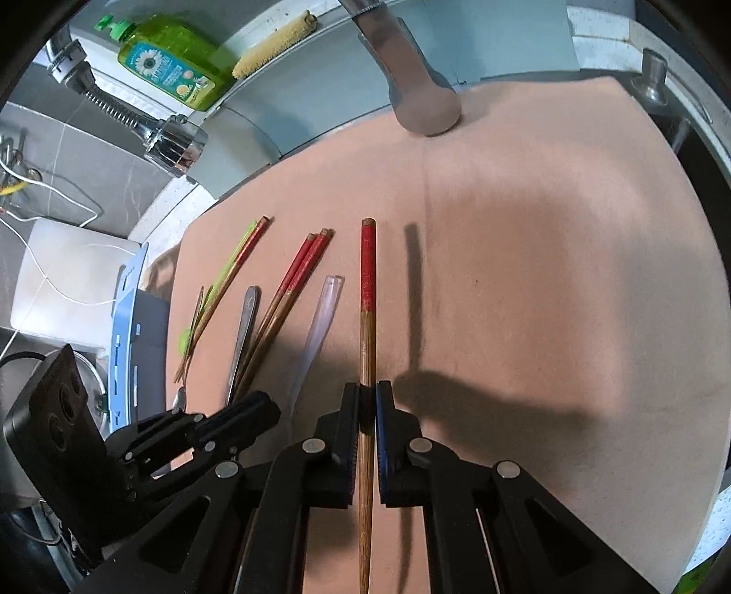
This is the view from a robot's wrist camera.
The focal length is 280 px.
Of the pair point x=589, y=366 and point x=426, y=389, the one farther out is point x=426, y=389.
Of the pair point x=225, y=93 and the lone chopstick at x=367, y=347, the one farther out is point x=225, y=93.
Of the pair point x=557, y=315 and point x=420, y=138, the one farther out is point x=420, y=138.
Of the pair point x=351, y=475 and point x=599, y=244, the one farther out is point x=599, y=244.
Straight-line distance, the red-tipped wooden chopstick at x=367, y=320 to point x=420, y=138: 13.5 cm.
The red-tipped wooden chopstick at x=367, y=320 appears at a camera distance of 12.6 cm.
